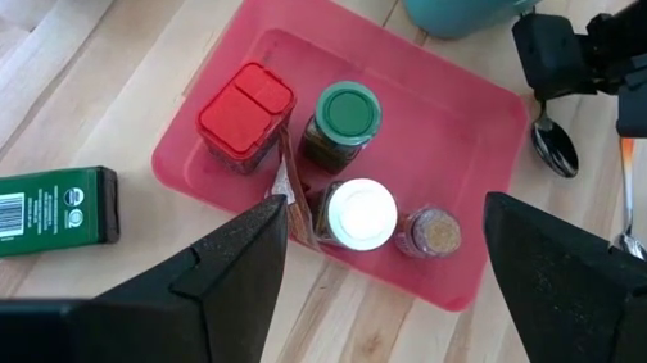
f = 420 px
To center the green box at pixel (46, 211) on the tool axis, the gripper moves 22.6 centimeters to the left and 9.3 centimeters down.
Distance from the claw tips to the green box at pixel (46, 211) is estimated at 29.1 centimeters.
